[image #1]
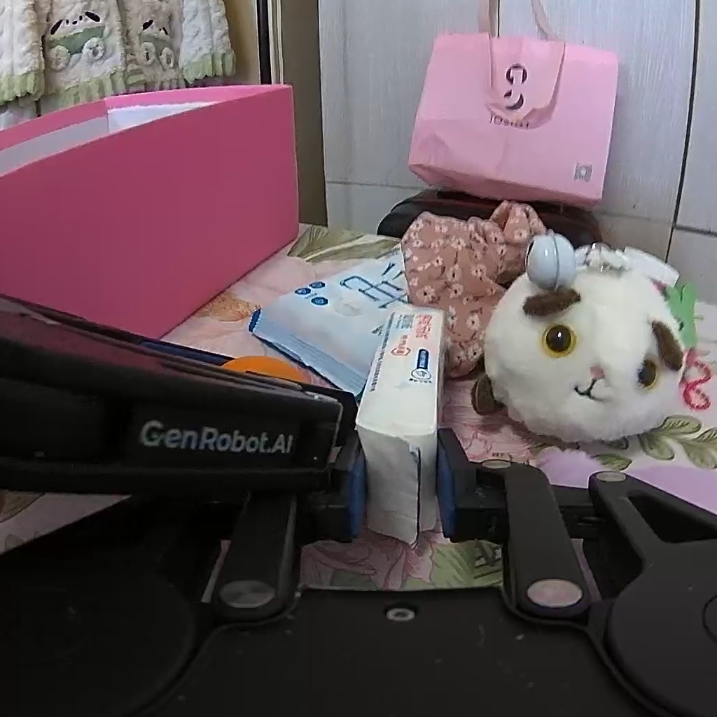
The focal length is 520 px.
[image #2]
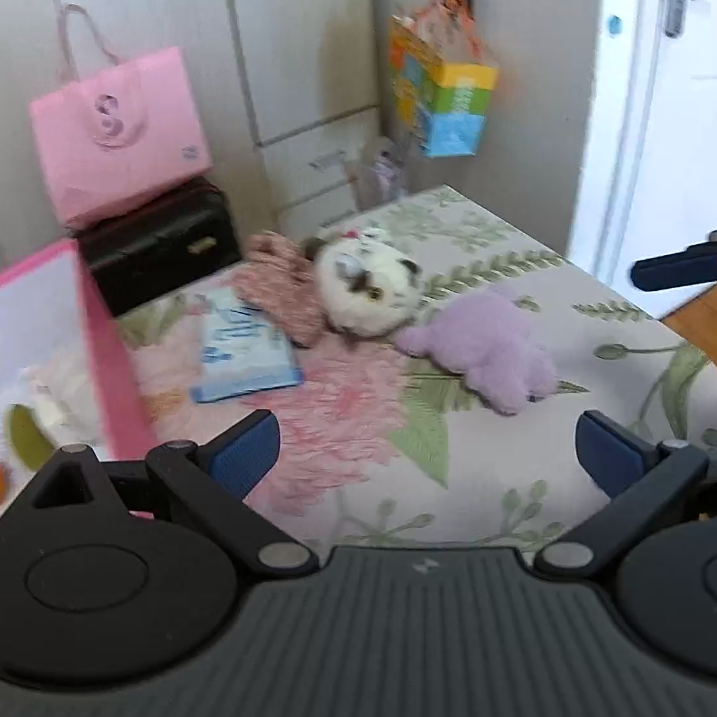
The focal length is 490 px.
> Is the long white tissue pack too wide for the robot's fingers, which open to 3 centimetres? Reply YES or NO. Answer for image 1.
NO
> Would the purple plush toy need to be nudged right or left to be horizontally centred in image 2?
left
